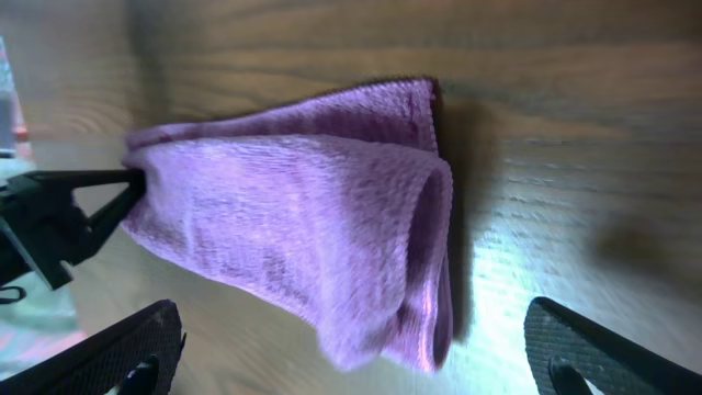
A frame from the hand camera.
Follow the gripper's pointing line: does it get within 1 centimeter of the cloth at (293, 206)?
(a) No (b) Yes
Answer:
a
